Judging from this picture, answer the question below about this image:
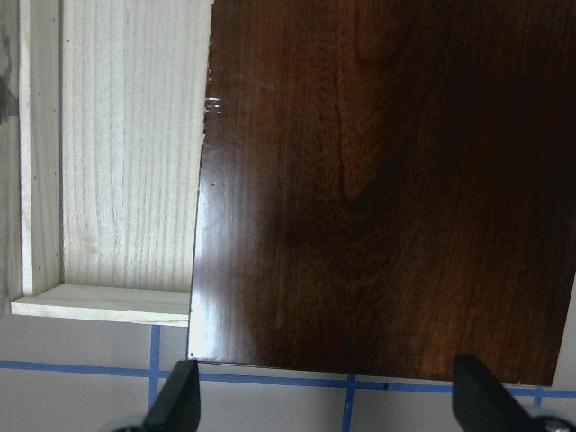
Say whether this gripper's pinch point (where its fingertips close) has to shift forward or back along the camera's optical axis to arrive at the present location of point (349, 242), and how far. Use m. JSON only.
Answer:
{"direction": "forward", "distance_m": 0.110}

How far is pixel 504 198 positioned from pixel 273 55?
0.566 ft

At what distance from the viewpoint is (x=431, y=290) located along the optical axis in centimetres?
27.5

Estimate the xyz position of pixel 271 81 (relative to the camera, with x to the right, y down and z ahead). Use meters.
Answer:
(-0.013, -0.083, 0.257)

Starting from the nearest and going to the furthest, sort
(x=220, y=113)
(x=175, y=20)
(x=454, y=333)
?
(x=220, y=113), (x=454, y=333), (x=175, y=20)

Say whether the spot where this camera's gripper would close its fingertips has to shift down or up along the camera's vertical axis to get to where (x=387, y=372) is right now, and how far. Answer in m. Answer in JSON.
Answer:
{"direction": "down", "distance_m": 0.048}

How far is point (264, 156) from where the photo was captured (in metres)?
0.263

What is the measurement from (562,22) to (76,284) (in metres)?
0.413

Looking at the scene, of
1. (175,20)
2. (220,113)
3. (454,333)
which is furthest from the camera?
(175,20)

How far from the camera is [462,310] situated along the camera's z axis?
0.277 m

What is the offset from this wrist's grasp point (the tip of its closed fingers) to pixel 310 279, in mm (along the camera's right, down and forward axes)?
(0, -16, 113)

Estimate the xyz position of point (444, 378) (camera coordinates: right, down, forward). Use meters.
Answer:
(0.104, 0.111, 0.283)

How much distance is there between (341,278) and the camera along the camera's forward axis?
0.274 meters

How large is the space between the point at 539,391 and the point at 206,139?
537 millimetres

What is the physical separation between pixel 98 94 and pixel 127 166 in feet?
0.204

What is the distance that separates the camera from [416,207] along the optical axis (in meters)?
0.268

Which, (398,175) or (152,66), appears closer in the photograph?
(398,175)

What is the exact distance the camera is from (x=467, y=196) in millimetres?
267

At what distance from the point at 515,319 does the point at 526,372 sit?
0.128ft

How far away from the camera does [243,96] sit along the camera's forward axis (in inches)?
10.13

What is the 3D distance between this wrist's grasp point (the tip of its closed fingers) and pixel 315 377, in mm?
376

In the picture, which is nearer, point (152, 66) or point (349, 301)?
point (349, 301)

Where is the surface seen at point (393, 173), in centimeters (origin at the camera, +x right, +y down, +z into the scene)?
(6.5, -2.7, 26.5)

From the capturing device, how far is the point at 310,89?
0.258 metres

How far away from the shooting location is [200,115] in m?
0.342

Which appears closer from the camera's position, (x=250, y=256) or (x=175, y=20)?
(x=250, y=256)

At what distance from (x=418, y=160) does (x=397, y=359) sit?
134 mm
